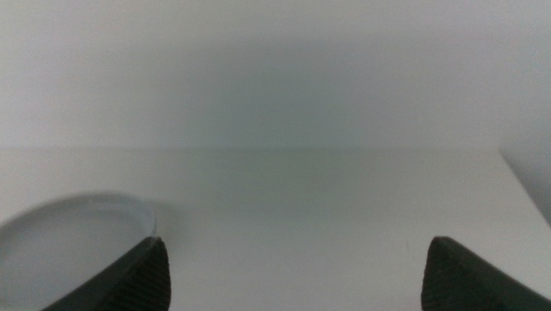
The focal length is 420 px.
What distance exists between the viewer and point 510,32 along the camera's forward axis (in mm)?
552

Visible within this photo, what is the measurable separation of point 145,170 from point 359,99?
0.33 metres

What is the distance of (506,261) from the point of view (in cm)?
40.6

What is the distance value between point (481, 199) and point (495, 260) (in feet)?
0.36

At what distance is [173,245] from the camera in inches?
18.01

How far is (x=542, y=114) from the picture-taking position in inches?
23.14

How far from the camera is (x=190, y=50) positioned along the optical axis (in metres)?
0.62

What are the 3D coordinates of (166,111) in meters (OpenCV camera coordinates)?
(-0.172, -0.069, 0.667)

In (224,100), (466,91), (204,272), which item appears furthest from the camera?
(224,100)

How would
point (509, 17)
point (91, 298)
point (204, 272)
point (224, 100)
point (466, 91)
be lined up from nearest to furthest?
point (91, 298)
point (204, 272)
point (509, 17)
point (466, 91)
point (224, 100)

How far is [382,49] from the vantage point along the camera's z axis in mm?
584

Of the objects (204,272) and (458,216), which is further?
(458,216)

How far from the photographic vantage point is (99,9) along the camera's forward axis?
0.61 meters

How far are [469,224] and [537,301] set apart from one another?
41.0 cm

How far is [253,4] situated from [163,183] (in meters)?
0.27

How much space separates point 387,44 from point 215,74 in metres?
0.25

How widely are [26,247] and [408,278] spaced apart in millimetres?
396

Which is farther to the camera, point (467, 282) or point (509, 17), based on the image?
point (509, 17)

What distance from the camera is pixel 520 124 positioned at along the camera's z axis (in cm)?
59.8

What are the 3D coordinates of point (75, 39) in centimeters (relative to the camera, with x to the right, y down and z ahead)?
(-29.8, -17.3, 63.3)

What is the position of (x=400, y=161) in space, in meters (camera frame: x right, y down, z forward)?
(0.176, 0.008, 0.596)

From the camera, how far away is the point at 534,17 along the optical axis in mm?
539
